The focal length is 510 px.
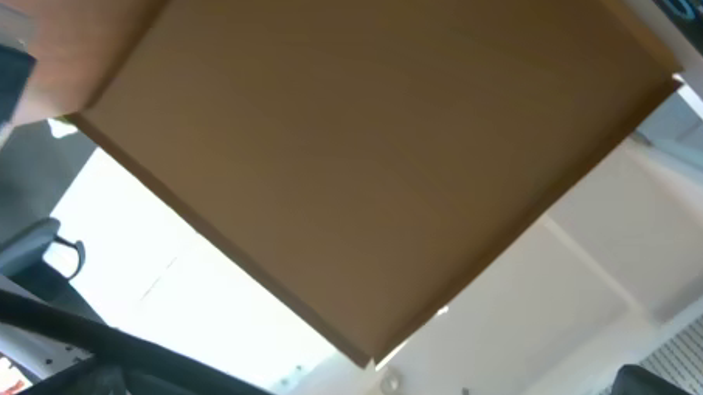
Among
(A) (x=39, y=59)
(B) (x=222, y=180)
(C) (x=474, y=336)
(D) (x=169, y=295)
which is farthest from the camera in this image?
(D) (x=169, y=295)

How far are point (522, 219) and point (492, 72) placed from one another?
29.0 cm

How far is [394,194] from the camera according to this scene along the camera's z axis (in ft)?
3.232

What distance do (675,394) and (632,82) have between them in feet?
3.156

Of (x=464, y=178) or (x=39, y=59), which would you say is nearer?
(x=39, y=59)

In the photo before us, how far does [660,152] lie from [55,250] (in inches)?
110.16

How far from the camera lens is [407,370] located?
276.1 cm

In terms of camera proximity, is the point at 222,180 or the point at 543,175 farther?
the point at 222,180

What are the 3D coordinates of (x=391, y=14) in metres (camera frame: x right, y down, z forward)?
(0.073, -0.326, 0.901)

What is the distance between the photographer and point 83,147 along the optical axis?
263.5 centimetres

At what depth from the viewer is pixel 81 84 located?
0.885m

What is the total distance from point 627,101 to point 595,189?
1.317 metres

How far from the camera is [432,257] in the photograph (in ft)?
3.322

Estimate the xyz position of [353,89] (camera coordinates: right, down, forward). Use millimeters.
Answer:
(4, -201, 941)

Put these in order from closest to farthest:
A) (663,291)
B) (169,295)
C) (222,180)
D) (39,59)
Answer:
(39,59) → (222,180) → (663,291) → (169,295)

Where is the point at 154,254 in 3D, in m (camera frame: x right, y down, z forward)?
(-1.045, 0.307, 2.727)

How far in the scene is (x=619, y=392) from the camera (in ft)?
0.298

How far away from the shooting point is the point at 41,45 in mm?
700

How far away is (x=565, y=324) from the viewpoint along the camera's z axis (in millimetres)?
2515

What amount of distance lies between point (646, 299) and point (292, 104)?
6.579 ft

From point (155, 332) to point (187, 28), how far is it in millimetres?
2373

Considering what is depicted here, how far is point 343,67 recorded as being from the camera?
93.3 cm

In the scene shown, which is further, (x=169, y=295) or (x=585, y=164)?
(x=169, y=295)
